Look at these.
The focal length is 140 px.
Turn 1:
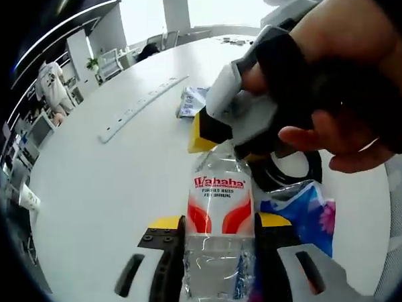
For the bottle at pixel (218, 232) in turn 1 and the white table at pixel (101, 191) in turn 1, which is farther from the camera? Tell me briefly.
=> The white table sits farther back.
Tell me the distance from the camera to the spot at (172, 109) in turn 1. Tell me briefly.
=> It's about 0.266 metres away.
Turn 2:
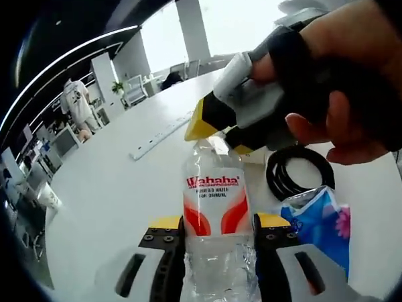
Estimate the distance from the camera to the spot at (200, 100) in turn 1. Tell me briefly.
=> Roughly 0.247 metres.
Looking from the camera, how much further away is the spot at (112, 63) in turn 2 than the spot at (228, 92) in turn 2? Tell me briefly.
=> Around 3.952 metres deeper.
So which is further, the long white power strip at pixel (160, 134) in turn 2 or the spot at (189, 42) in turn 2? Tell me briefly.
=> The spot at (189, 42) in turn 2 lies farther out.
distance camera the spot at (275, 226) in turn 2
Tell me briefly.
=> About 0.077 metres.
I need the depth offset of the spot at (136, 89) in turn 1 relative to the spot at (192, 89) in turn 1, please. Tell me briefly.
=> 0.122 metres behind.
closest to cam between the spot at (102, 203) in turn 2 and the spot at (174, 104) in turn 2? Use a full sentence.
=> It looks like the spot at (102, 203) in turn 2 is nearer.
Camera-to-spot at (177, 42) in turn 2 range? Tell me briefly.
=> The spot at (177, 42) in turn 2 sits about 2.543 metres away.
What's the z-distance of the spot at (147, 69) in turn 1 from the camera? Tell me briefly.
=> It's about 0.532 metres away.
